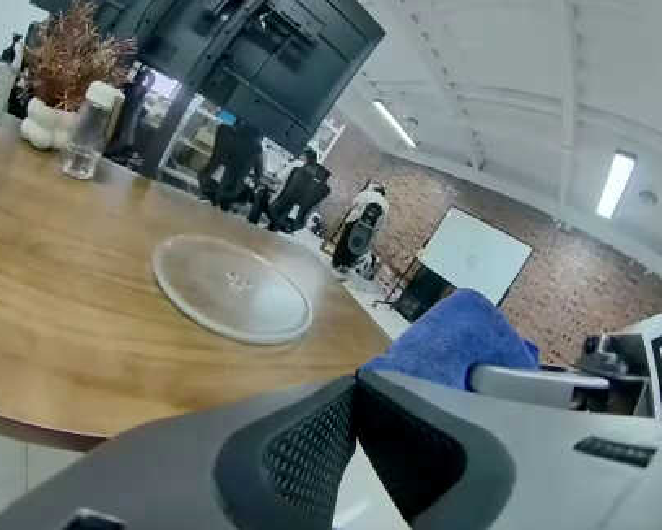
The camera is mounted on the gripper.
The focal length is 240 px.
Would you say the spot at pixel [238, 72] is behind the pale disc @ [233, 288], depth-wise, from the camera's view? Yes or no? Yes
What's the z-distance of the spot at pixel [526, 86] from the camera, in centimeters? Around 162.0 centimeters.
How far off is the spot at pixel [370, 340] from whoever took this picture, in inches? 17.8 inches from the camera.
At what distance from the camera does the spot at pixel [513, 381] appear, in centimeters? Approximately 13.5 centimeters.
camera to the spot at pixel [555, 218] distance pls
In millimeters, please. Estimated at 2614 millimeters.
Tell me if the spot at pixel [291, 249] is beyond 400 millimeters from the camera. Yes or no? Yes
